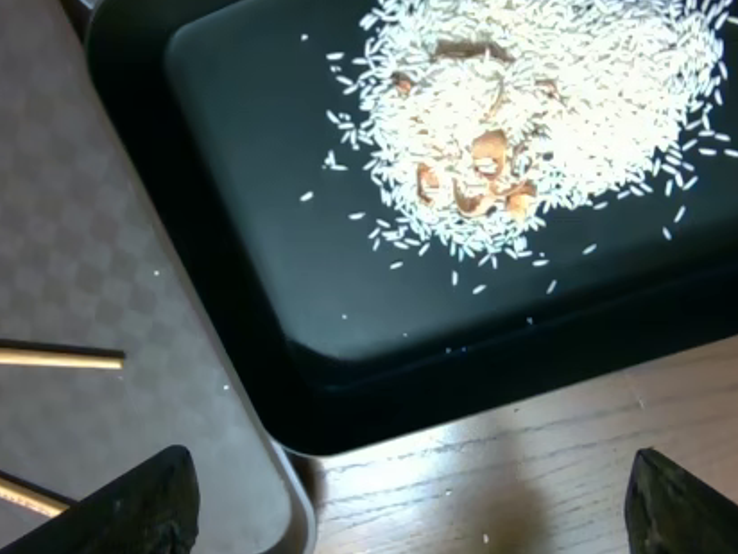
At what distance from the camera does the point at (x=181, y=242) appear (centimetres)? Format: JSON
Answer:
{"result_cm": 23.0}
Relative to the camera, is the point at (x=667, y=465) nearer than the point at (x=68, y=110)? Format: JSON
Answer:
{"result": true}
Tell me the distance from the camera to the point at (x=452, y=476). Use centimetres. Format: JSON
Answer:
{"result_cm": 29.0}
What's the range from the camera to the point at (x=566, y=416) (centimetres)? Format: JSON
Answer:
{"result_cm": 27.4}
What's the camera's distance to the point at (x=683, y=357) (centimetres)? Format: JSON
Answer:
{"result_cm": 26.0}
What distance is there between the point at (x=566, y=416) and the point at (x=11, y=36) (centimetres)? Format: JSON
Answer:
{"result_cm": 28.9}
Estimate the camera's range to the point at (x=11, y=36). Use centimetres. Format: JSON
Answer:
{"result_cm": 23.9}
The point at (x=667, y=465) to the point at (x=452, y=476), how far (centimetres)? Format: JSON
Answer:
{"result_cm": 22.2}
